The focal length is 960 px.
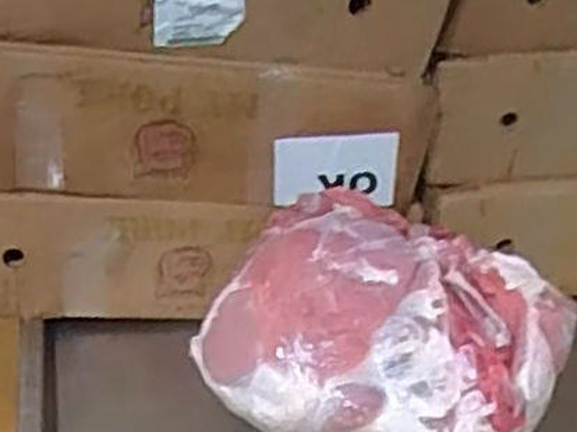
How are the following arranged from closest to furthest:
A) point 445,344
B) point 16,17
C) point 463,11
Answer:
point 445,344, point 16,17, point 463,11

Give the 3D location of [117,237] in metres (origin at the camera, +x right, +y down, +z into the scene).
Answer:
(-0.196, 0.025, 1.088)

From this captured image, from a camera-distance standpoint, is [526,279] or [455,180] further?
[455,180]

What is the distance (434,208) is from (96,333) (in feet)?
1.43

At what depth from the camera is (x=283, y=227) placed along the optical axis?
968 mm

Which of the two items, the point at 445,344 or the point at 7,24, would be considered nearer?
the point at 445,344

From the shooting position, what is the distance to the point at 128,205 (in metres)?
1.07

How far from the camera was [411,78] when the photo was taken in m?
1.06

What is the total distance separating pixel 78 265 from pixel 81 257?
0.01 m

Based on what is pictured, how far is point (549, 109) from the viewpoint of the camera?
3.758ft

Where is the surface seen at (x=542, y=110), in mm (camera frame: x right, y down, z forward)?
(298, -123, 1145)

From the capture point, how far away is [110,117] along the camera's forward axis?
3.242 ft

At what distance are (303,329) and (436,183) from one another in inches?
13.84

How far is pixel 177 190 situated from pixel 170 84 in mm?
133

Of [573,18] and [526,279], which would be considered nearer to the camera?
[526,279]

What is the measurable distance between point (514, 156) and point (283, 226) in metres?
0.35

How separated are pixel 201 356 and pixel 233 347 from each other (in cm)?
4.6

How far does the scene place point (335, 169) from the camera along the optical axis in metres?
1.07

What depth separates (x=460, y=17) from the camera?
1.09 metres

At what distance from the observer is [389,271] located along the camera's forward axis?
2.996ft

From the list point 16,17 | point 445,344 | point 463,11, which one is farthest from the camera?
point 463,11

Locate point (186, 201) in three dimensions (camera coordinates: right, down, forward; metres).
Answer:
(-0.116, -0.016, 1.071)

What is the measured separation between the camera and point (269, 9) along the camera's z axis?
0.98m
